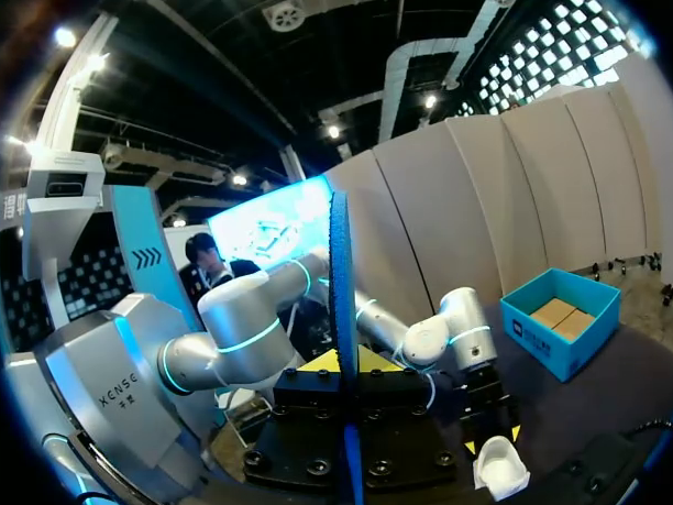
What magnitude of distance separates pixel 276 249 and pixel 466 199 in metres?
1.576

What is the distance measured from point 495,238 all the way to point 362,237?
1.167 m

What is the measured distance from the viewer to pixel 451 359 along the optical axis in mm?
682

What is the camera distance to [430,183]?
5.608 ft

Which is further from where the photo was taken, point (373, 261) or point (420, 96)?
point (420, 96)

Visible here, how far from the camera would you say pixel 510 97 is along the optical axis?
2939 millimetres

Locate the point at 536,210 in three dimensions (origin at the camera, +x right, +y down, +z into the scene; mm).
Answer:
(1980, -450, 1651)

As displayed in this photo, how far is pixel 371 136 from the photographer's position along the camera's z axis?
566.1 centimetres

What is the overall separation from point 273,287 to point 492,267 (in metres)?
1.903

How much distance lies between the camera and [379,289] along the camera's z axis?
2.072m

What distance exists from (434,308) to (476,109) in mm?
5197

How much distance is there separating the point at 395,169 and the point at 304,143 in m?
4.659

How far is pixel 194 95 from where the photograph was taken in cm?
295.7

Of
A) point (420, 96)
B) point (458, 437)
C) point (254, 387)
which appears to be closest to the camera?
point (254, 387)

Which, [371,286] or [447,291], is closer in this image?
[447,291]

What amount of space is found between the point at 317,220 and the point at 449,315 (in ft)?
4.987

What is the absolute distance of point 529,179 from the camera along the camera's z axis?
159.2 cm

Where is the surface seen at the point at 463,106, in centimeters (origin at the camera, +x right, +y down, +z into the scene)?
(310.9, -375.4, 433.3)

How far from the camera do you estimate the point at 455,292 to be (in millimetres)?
472

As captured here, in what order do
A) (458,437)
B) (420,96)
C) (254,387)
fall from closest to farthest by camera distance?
(254,387) < (458,437) < (420,96)

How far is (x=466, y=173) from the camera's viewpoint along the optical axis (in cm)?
157.2

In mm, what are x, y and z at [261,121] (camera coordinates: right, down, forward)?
(-1764, -3006, 4520)

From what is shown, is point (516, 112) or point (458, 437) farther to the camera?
point (516, 112)
